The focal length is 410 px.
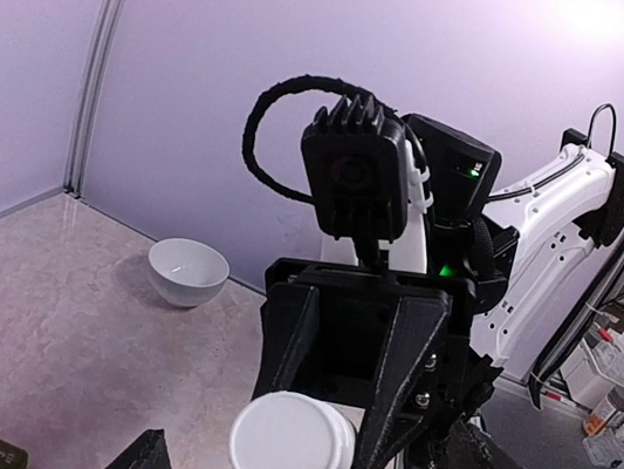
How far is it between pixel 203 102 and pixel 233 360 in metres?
0.429

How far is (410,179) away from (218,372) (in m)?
0.411

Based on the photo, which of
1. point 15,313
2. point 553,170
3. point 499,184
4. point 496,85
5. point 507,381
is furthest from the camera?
point 507,381

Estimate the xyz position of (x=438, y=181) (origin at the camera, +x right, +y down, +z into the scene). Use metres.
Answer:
(0.077, -0.033, 0.244)

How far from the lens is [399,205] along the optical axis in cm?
15.7

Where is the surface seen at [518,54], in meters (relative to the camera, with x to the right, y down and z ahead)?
(0.315, -0.276, 0.539)

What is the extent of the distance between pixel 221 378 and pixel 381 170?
415mm

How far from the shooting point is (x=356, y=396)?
0.178m

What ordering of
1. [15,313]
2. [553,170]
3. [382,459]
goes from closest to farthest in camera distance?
[382,459] → [553,170] → [15,313]

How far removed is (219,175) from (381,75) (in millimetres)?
323

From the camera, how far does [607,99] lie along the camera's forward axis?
20.62 inches

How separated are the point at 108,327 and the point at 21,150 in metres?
0.383

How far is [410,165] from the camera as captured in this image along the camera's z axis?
160 millimetres

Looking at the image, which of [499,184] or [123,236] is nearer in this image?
[499,184]

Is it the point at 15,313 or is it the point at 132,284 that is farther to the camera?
the point at 132,284

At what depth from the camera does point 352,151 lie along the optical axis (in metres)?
0.148

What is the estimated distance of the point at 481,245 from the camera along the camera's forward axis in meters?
0.249

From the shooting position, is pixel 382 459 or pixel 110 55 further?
pixel 110 55

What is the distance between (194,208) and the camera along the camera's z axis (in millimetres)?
745

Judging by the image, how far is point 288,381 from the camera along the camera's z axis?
14.6 centimetres

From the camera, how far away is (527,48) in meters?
0.532

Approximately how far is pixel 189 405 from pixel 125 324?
0.146 meters

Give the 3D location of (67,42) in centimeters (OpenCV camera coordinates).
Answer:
(-42.4, -33.8, 58.1)
